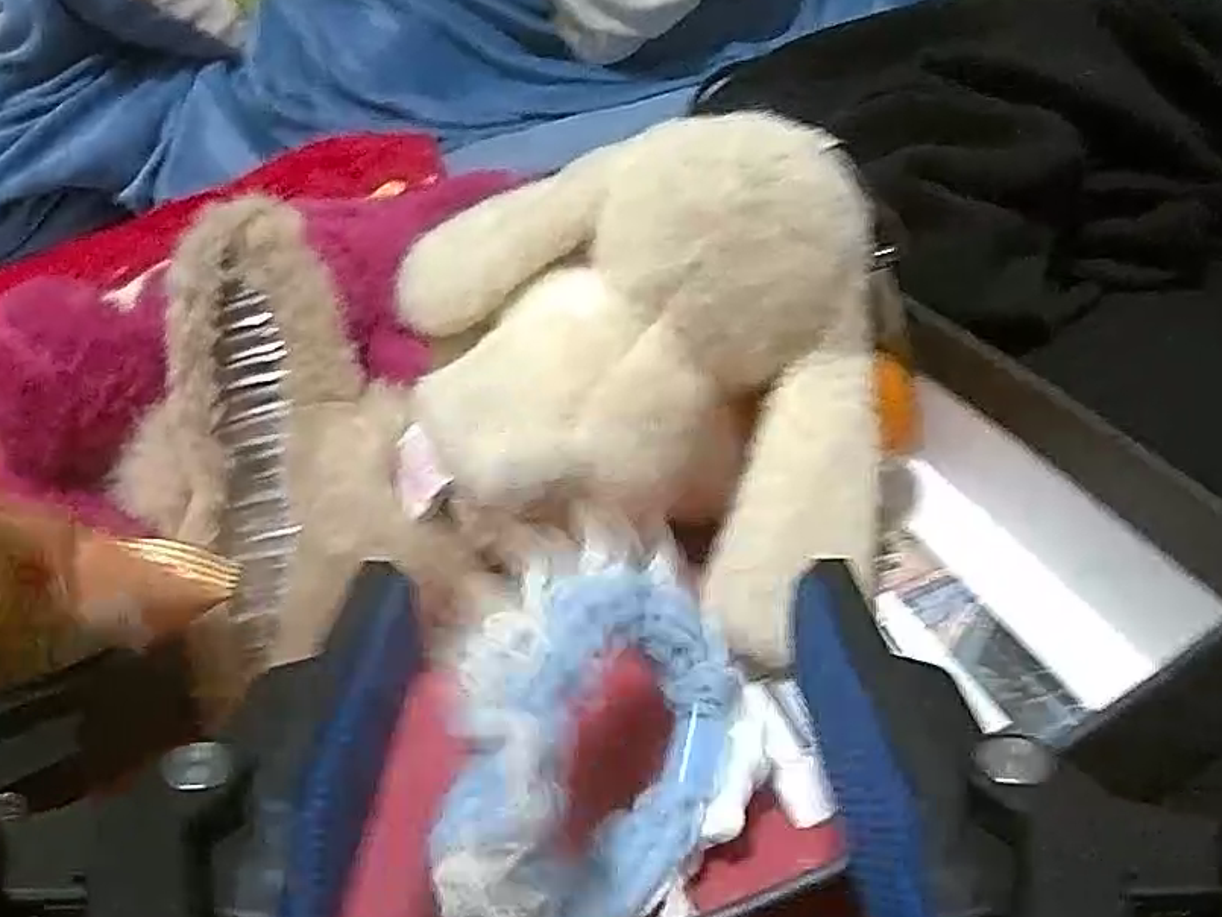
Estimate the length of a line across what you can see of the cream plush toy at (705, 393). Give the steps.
Physical size ≈ 8.9 cm
Endpoints: (414, 404), (874, 388)
Size in pixels = √((874 - 414)² + (404 - 388)²) = 460 px
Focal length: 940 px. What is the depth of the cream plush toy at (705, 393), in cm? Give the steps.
Depth = focal length × physical size / size in pixels = 940 × 8.9 / 460 = 18.2 cm
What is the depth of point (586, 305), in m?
0.177
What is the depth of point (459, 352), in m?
0.194
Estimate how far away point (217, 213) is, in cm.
19.2
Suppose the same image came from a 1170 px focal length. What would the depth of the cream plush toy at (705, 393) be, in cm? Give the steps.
Depth = focal length × physical size / size in pixels = 1170 × 8.9 / 460 = 22.6 cm
